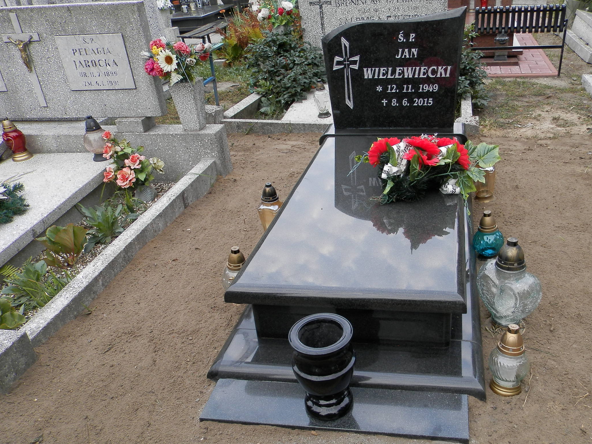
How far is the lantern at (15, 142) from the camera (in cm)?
332.5
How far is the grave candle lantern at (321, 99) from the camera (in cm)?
485.4
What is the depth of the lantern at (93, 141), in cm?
324.4
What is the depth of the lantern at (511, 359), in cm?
172.9
